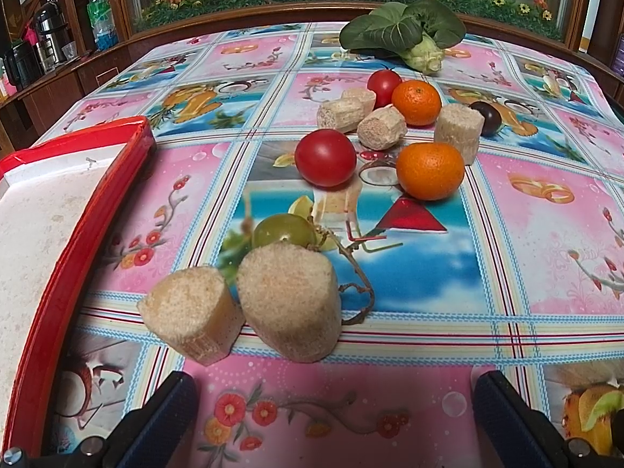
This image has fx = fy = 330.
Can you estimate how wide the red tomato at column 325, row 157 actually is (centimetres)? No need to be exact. 3 cm
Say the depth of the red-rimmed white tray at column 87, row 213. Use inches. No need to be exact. 5 in
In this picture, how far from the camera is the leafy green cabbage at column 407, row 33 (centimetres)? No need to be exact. 27 cm
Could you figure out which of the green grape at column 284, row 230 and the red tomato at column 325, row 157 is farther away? The red tomato
